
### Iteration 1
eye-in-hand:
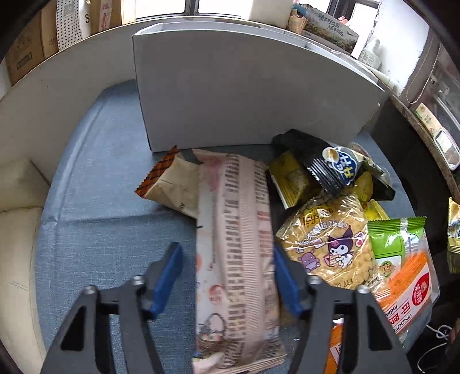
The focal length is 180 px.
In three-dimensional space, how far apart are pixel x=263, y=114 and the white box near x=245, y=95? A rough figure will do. Approximately 0.03 m.
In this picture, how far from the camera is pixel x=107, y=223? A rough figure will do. Approximately 0.13 m.
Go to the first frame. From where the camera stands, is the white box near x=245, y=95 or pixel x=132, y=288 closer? Pixel x=132, y=288.

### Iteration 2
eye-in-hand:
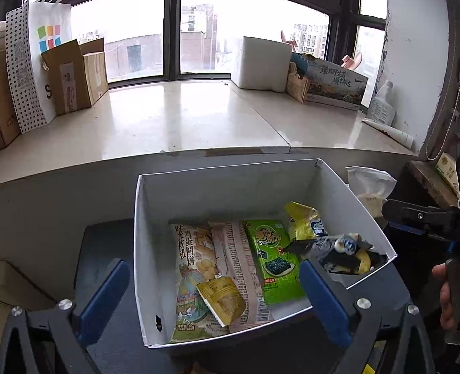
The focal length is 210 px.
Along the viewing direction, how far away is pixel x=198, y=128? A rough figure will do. Approximately 0.35 m.
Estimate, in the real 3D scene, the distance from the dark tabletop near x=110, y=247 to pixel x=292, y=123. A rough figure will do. Approximately 0.43 m.
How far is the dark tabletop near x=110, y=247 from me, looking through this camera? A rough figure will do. Approximately 0.29 m.
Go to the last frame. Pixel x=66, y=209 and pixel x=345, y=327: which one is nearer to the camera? Pixel x=345, y=327.
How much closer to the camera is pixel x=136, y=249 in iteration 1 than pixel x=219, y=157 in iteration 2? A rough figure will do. 0.18 m.

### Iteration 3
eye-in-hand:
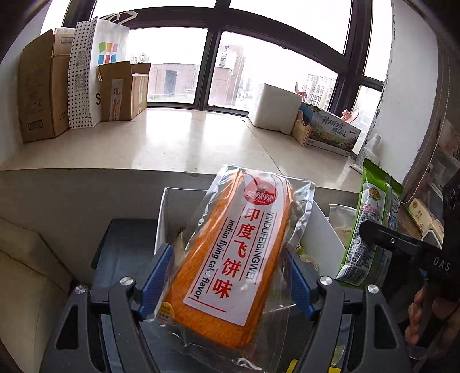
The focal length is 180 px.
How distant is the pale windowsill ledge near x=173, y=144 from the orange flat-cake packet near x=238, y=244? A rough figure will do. Approximately 0.36 m.
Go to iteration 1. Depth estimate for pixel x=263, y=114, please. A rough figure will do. Approximately 0.16 m.
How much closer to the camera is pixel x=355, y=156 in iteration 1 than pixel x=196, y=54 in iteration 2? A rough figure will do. 0.56 m.

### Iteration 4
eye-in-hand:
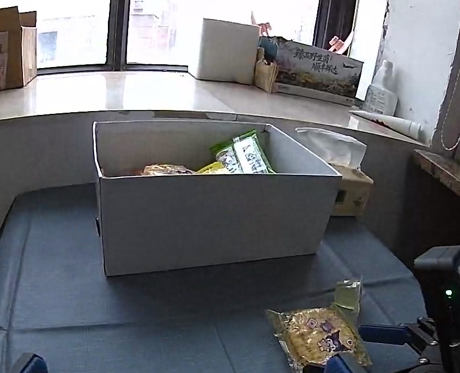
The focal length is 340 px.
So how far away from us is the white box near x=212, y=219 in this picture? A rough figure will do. Approximately 0.36 m.
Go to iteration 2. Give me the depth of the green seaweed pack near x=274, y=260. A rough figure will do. Approximately 0.28 m.

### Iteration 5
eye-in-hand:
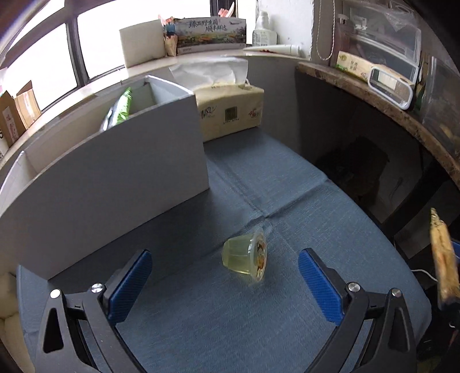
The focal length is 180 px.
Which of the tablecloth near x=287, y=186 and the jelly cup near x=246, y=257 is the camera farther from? The tablecloth.
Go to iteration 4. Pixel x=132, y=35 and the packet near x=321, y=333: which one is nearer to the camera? The packet near x=321, y=333.
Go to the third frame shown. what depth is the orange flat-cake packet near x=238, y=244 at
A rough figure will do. Approximately 0.10 m.
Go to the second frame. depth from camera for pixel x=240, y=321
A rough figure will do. Approximately 0.20 m.
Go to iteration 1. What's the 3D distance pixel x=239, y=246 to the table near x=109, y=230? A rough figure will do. Approximately 0.11 m.
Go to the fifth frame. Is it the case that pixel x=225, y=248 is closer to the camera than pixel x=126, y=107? Yes.
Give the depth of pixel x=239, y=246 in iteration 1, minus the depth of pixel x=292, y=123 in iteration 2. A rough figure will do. -0.32 m.
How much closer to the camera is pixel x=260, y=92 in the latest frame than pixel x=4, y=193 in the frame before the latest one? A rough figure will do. 0.22 m.
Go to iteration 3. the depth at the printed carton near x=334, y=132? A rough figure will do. Approximately 0.60 m.
